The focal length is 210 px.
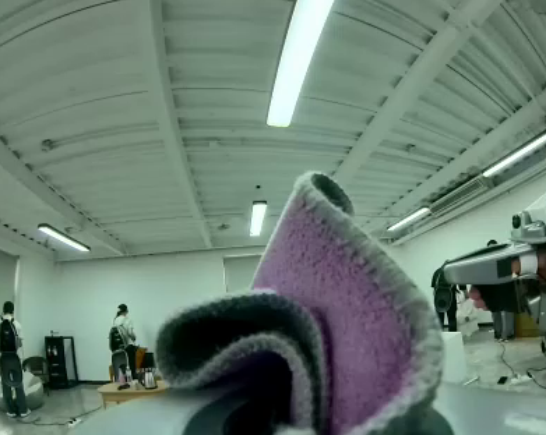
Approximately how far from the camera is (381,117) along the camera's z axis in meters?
1.882

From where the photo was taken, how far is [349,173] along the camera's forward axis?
8.563 ft

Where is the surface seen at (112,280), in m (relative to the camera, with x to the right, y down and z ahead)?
(-3.493, 1.215, 3.943)

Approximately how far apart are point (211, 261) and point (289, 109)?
387.1 centimetres

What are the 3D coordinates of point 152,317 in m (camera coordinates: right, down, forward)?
(-2.557, 1.958, 3.850)

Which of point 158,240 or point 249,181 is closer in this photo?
point 249,181

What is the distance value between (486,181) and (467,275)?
14.507 ft

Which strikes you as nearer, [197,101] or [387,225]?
[197,101]

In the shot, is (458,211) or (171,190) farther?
(458,211)

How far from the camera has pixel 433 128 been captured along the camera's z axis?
2049 mm

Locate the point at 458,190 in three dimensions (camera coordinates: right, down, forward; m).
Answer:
(3.428, -0.658, 3.111)

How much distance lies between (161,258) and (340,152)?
412.7 cm

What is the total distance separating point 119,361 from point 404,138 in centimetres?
512.6

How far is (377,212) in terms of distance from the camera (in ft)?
13.975

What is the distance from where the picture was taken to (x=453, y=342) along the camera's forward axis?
1535mm

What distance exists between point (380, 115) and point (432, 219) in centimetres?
352.9

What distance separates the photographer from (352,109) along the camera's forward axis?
1.908 m

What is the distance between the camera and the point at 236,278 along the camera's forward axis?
4.597 m

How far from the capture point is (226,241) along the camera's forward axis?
4.635 meters

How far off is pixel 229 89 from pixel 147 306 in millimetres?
4267

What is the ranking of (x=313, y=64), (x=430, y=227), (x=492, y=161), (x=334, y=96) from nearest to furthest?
(x=313, y=64) → (x=334, y=96) → (x=492, y=161) → (x=430, y=227)

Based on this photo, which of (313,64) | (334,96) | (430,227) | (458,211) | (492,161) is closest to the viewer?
(313,64)

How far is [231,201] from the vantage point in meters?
3.311
